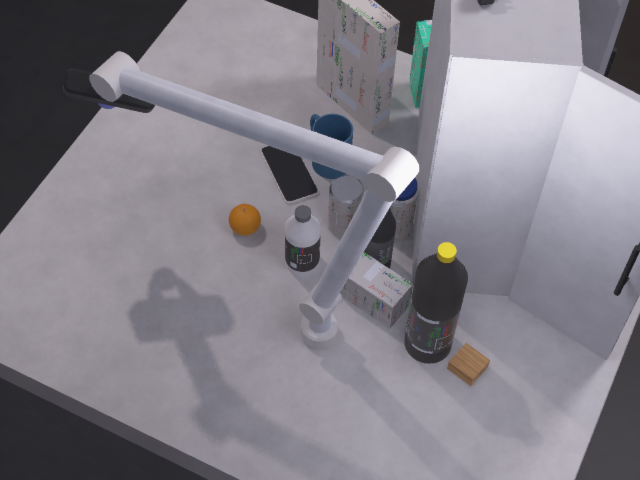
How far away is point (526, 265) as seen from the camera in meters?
2.010

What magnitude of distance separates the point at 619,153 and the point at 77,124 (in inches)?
72.68

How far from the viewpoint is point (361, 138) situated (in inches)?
92.03

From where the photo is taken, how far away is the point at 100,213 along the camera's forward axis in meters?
2.218

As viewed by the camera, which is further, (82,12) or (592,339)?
(82,12)

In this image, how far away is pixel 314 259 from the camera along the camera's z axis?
211.4 centimetres

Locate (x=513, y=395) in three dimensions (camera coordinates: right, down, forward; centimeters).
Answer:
(34.8, 27.9, 201.4)

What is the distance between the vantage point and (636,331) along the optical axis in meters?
2.783

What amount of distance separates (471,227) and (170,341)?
58.8cm

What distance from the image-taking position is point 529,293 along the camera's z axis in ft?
6.774

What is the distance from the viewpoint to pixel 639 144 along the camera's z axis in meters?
1.621

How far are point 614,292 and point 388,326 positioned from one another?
0.437 metres

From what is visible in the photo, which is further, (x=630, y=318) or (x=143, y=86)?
(x=630, y=318)

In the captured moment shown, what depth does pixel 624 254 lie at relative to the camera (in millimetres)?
1813

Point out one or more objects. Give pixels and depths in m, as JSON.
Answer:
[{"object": "can", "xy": [343, 203], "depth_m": 2.099}]

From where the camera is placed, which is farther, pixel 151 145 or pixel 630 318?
pixel 151 145

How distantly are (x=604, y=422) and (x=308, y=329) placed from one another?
37.62 inches

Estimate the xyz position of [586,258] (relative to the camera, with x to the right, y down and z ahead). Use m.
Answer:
(0.448, 0.031, 1.884)
